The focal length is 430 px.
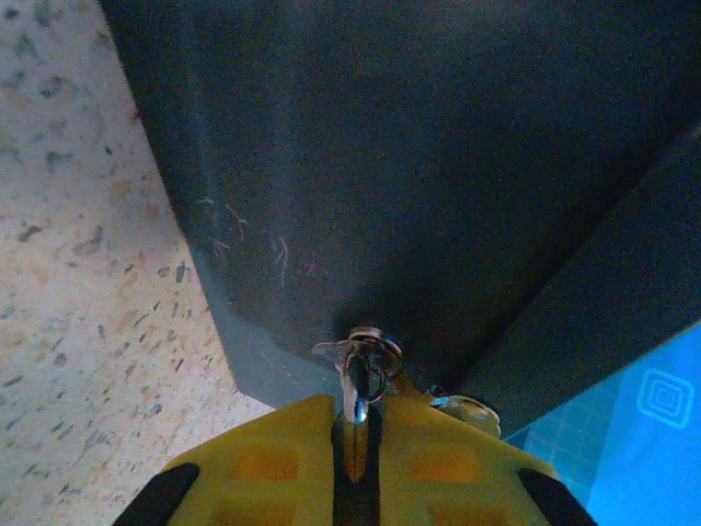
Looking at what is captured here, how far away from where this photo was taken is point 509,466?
0.062 m

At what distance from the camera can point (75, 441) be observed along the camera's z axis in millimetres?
77

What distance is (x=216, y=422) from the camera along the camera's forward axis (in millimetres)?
151

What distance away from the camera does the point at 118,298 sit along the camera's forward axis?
73 mm

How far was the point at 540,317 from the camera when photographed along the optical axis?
0.063 meters

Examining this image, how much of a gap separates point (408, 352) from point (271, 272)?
0.032m

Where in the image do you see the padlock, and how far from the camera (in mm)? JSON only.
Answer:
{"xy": [358, 367], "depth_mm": 79}

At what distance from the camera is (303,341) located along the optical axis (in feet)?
0.331

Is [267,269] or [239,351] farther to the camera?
[239,351]

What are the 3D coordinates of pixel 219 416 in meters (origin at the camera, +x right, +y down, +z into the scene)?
(-0.047, 0.055, 0.152)

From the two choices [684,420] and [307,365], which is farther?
[684,420]

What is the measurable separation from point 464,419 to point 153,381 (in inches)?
2.71

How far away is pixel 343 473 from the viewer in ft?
0.223

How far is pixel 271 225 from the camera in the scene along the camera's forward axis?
70mm

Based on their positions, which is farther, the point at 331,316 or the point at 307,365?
the point at 307,365

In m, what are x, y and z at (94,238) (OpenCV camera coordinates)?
(-0.038, -0.004, 0.062)

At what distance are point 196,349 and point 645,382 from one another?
787mm
